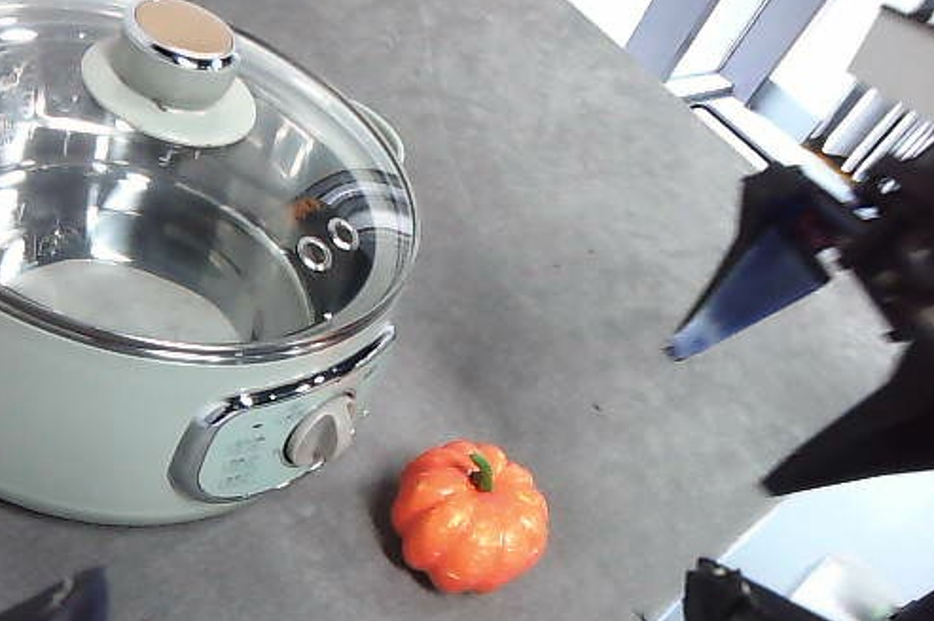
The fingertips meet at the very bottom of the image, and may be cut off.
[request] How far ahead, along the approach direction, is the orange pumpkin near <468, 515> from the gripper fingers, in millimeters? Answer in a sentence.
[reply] Looking down the gripper's axis, the fingertips are behind the orange pumpkin near <468, 515> by 273 mm.
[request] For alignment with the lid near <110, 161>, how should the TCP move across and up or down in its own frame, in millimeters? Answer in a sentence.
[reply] Move the gripper 153 mm to the left and 39 mm up.
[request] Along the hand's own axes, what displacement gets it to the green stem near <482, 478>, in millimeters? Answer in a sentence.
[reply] Move 42 mm to the right, 113 mm down and 289 mm forward.
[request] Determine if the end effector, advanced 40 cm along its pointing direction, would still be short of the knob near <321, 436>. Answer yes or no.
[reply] No.
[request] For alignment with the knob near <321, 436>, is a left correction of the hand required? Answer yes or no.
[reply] Yes.
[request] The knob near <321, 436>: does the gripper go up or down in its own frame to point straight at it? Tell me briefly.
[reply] Go down.
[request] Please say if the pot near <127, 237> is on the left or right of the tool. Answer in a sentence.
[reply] Relative to my fingers, the pot near <127, 237> is on my left.
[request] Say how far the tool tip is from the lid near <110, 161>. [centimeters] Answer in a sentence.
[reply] The separation between the fingertips and the lid near <110, 161> measures 39 cm.
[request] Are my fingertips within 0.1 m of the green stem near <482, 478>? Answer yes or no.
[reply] No.
